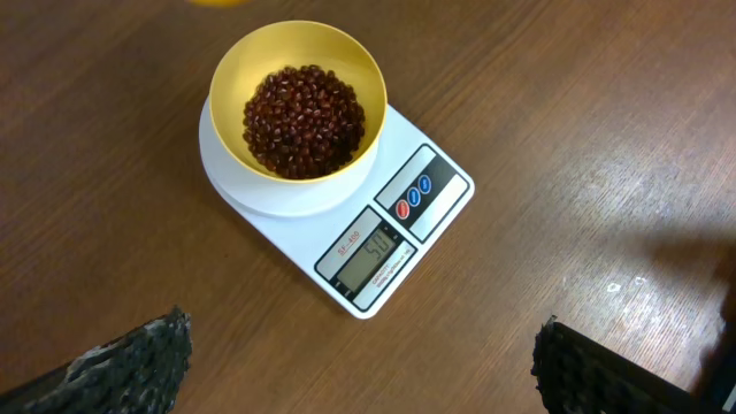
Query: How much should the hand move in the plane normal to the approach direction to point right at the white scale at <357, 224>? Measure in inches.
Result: 0.4 inches left, 2.9 inches down
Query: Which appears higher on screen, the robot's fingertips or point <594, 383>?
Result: the robot's fingertips
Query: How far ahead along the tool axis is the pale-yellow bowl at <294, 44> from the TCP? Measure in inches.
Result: 9.3 inches
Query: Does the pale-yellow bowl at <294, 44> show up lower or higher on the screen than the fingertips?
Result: higher
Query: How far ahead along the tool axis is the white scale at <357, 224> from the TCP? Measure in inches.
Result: 7.7 inches
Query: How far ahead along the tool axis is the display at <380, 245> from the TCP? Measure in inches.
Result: 7.5 inches
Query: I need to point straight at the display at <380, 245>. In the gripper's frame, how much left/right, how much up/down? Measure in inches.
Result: 0.4 inches right, 3.5 inches down
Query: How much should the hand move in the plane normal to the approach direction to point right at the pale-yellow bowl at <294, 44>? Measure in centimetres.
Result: 5.5 centimetres left, 5.9 centimetres up
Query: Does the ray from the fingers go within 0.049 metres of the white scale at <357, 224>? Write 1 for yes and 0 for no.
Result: 0
